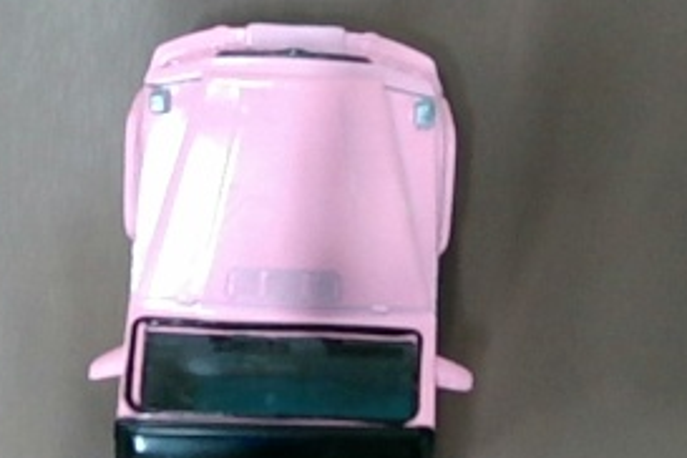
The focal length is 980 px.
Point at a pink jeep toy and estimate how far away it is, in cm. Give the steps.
Position in the image: (288, 157)
Edge pixels: (279, 421), (288, 26)
Span in pixels = √((288 − 279)² + (421 − 26)²) = 395 px
Real span ≈ 5.8 cm
Depth = focal length × real span ÷ span in pixels = 980 × 5.8 ÷ 395 = 14.4 cm
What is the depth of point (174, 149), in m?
0.142
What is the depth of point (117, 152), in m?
0.175
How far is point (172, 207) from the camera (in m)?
0.140
